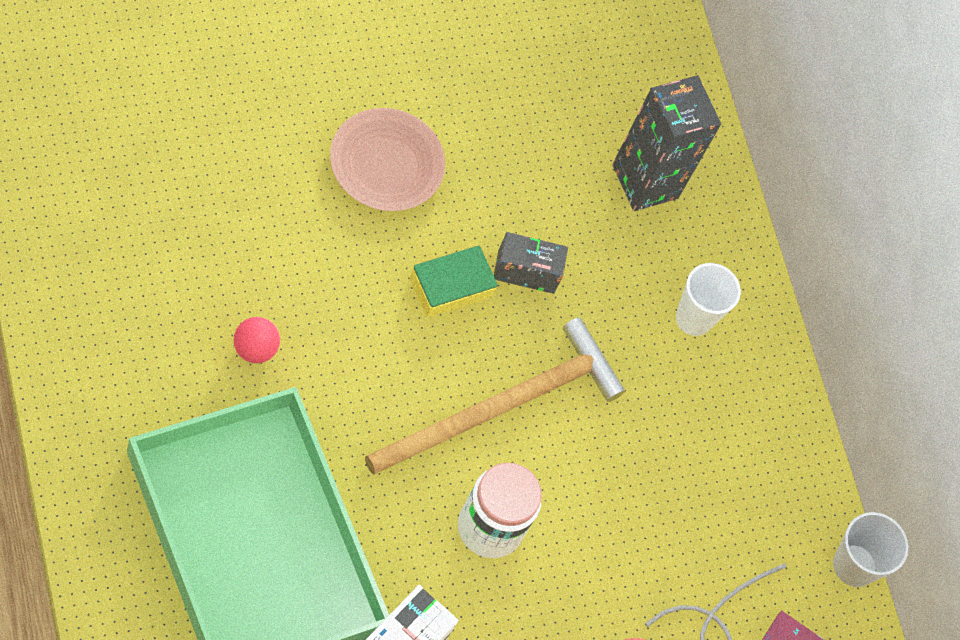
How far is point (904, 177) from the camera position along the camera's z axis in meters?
3.200

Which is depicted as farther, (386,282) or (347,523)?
(386,282)

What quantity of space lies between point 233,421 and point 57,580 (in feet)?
0.939

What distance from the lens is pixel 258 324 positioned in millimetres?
2997

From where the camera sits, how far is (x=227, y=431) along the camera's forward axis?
2989 mm

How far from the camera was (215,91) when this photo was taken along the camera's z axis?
3.182 metres

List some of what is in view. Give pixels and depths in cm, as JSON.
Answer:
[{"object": "box", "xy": [530, 262], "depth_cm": 310.6}, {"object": "ball", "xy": [256, 340], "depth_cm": 299.0}]

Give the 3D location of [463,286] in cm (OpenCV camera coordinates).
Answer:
(-2.1, -4.2, 309.4)

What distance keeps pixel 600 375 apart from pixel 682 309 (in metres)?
0.139

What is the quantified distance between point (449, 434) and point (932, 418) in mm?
655

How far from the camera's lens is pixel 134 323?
302.7 cm

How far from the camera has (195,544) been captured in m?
2.922

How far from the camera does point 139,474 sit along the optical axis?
2920 mm

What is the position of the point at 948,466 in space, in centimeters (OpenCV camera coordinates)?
(60.3, 18.8, 319.9)

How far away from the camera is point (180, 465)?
116.51 inches

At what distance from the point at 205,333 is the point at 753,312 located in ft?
2.317

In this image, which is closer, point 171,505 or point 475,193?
point 171,505

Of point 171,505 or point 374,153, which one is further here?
point 374,153
